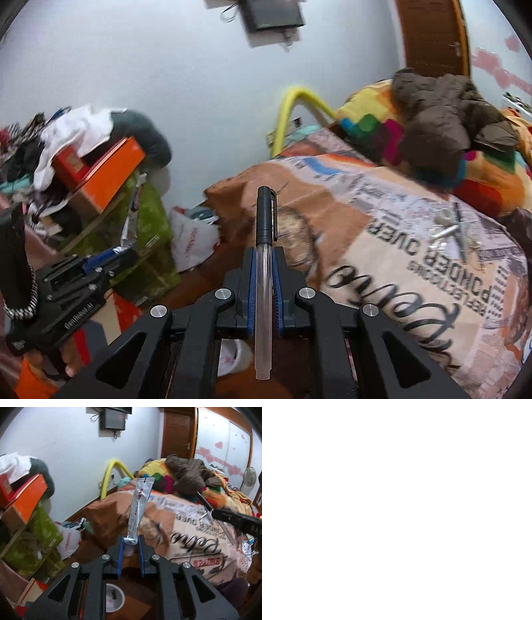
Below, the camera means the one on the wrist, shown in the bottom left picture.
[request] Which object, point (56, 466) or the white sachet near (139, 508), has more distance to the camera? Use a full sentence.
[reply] Between point (56, 466) and the white sachet near (139, 508), the greater distance from the camera belongs to point (56, 466).
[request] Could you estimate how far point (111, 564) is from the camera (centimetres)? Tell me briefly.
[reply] The distance between the lens and point (111, 564) is 7.4 centimetres.
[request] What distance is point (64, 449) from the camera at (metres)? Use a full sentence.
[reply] The estimated depth of point (64, 449) from the camera is 0.621 metres.
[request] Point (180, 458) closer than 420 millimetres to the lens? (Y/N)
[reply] N
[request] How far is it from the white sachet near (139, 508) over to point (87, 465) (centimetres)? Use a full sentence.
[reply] The white sachet near (139, 508) and point (87, 465) sit about 109.1 centimetres from each other.
